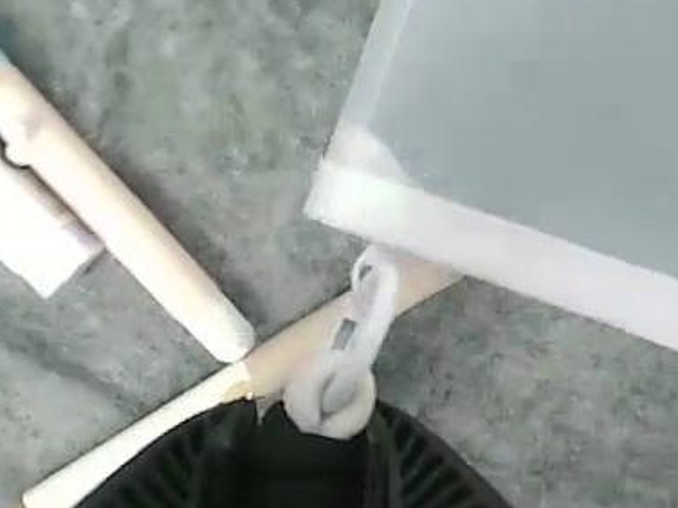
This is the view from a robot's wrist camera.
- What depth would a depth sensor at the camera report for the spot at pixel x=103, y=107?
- 17.9 cm.
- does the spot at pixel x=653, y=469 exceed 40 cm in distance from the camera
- Nope.
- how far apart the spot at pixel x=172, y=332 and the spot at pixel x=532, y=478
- 9.3 cm.
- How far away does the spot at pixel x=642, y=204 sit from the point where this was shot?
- 17.6 cm.
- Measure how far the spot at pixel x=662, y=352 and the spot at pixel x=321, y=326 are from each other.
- 7.8 cm.
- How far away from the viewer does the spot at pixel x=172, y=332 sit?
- 19.0 cm.
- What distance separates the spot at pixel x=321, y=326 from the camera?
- 18.2 cm.
